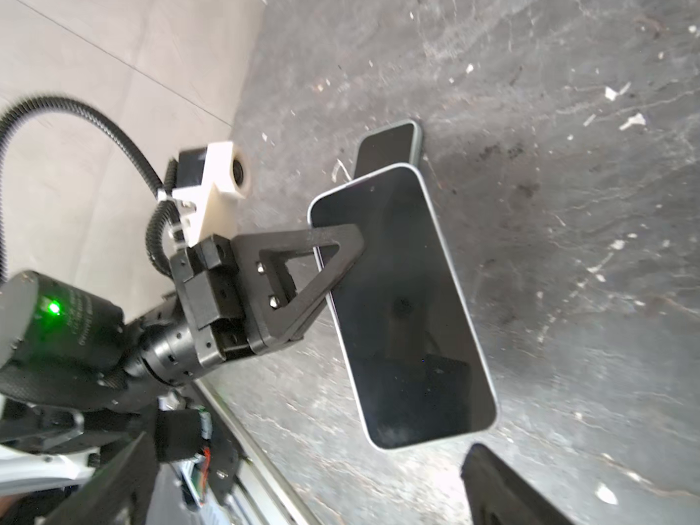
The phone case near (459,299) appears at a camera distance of 19.3 cm.
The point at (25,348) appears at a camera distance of 14.0 cm.
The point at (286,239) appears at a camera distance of 20.0 cm.
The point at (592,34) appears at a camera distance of 25.4 cm.
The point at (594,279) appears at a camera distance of 22.1 cm.
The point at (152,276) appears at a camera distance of 65.1 cm.
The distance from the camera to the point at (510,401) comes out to 23.3 cm.
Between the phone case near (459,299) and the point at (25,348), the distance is 22.1 cm.
